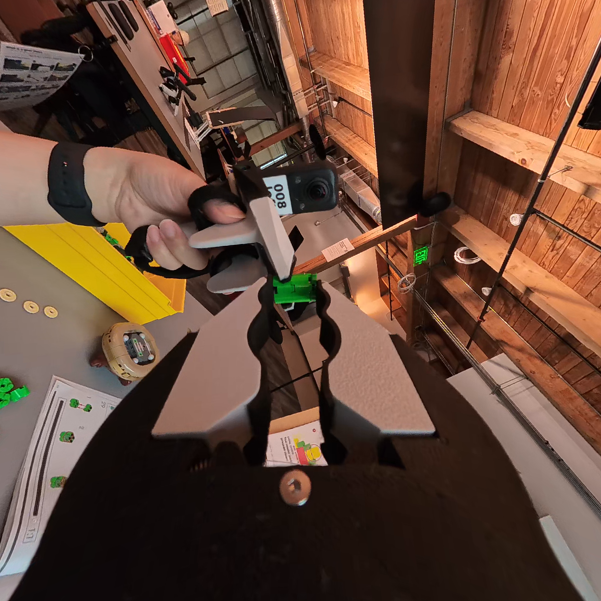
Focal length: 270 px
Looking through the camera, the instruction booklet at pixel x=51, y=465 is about 297 millimetres away.
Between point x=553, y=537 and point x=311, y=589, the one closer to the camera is point x=311, y=589.
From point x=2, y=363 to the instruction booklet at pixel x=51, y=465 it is 128 millimetres.
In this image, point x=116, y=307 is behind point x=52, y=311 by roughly 113 millimetres.
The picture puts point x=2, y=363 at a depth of 300 millimetres.
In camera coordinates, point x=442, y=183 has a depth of 3524 millimetres.
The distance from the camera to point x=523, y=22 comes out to 2099 millimetres.
